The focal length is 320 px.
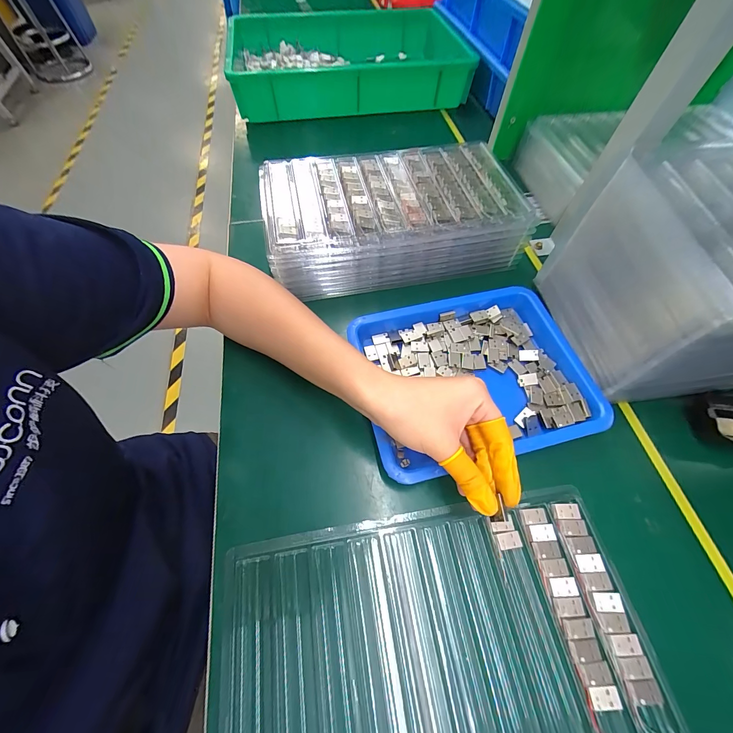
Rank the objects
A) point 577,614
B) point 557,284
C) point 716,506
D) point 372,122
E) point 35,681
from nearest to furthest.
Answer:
point 35,681 < point 577,614 < point 716,506 < point 557,284 < point 372,122

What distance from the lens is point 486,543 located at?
0.831 ft

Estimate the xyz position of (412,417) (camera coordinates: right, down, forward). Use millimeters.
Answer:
(32, 36, 222)

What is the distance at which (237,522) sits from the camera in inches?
10.40

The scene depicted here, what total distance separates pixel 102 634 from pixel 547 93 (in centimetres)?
93.3

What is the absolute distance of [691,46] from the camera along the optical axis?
245 mm

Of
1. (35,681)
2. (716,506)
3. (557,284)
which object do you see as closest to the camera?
(35,681)

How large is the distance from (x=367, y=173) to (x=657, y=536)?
46.6cm

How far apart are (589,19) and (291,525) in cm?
77.3

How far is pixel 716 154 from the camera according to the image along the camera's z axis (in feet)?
1.185

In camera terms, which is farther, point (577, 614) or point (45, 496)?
point (577, 614)

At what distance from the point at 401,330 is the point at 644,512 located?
0.883ft

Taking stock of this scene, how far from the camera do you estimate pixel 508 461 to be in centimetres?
21.7

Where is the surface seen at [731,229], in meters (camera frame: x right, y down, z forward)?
(0.522, -0.196, 0.454)

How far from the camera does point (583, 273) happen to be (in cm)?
36.8

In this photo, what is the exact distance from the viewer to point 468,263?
0.379 metres

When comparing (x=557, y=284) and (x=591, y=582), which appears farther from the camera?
(x=557, y=284)

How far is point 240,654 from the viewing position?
0.746 ft

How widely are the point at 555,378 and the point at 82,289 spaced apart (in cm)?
40.2

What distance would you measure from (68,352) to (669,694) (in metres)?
0.463

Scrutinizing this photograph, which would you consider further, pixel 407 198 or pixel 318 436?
pixel 407 198

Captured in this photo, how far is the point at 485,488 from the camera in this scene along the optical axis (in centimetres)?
21.5

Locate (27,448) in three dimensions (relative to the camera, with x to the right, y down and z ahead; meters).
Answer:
(-0.203, 0.049, 0.190)
